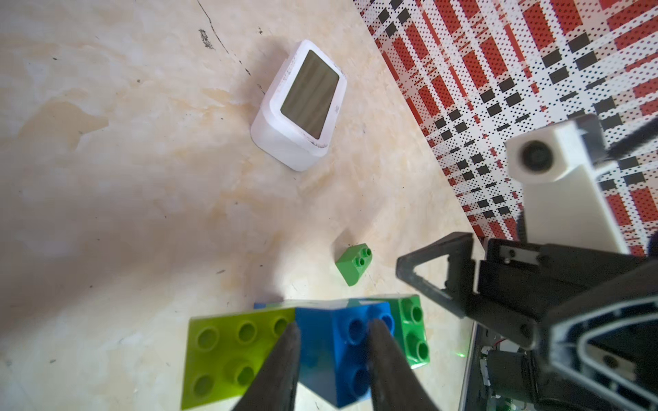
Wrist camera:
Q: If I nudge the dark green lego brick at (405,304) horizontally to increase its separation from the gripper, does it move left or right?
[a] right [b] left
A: a
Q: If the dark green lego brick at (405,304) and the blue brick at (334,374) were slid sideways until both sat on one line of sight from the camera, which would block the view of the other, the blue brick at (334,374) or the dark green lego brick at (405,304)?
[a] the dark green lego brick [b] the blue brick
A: b
